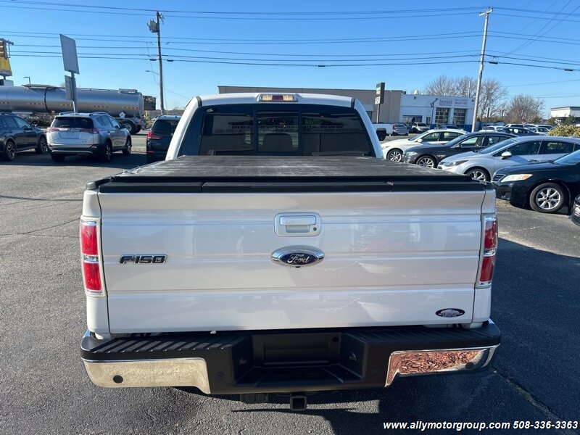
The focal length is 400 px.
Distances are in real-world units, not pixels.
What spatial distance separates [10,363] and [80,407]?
99 centimetres

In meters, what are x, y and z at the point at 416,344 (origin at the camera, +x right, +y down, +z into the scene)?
(0.66, 0.66, 2.11)

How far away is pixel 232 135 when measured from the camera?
436 cm

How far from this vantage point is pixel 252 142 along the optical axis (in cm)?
434

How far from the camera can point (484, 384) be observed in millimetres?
3070

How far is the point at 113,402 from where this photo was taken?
2816mm

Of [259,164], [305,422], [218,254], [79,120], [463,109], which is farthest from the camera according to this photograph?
[463,109]

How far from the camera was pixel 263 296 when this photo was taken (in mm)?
2107

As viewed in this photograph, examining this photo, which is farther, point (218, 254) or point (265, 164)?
point (265, 164)

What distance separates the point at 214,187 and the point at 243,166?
1053mm

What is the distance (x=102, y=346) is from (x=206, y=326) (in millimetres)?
525

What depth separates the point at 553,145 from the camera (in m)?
11.7

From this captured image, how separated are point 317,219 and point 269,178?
13.7 inches

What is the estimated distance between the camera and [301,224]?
2.04m

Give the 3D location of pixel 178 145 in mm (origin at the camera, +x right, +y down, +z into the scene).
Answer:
(-1162, -753, 4195)

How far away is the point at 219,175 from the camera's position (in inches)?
89.5

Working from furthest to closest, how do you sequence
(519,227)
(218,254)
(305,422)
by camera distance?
(519,227)
(305,422)
(218,254)

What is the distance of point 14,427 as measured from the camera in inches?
101

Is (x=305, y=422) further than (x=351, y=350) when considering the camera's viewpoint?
Yes

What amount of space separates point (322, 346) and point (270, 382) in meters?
0.34

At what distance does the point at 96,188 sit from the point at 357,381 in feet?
5.45

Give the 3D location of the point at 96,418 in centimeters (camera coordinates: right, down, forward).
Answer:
(-128, 133, 265)
